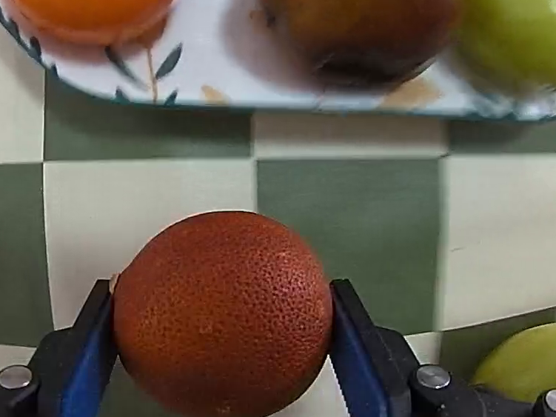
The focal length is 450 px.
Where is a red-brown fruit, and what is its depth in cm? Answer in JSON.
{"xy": [223, 307], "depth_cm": 9.4}
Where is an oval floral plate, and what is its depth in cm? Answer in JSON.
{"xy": [215, 52], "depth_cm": 16.3}
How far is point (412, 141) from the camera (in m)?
0.18
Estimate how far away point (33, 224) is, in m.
0.18
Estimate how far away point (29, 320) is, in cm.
17.6
